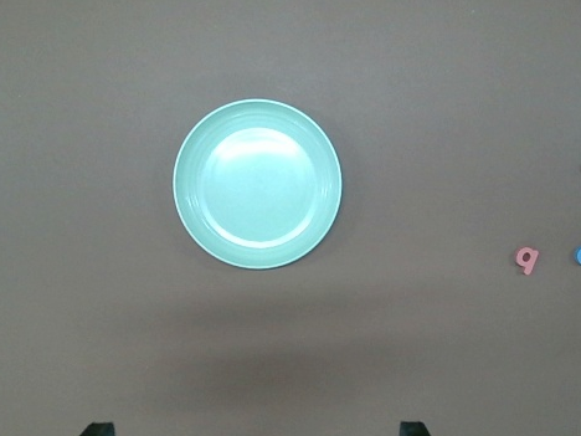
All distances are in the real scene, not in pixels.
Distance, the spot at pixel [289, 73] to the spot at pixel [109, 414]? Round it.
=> 49 centimetres
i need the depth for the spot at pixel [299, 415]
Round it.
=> 62 centimetres
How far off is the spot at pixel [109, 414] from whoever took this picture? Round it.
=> 61 centimetres
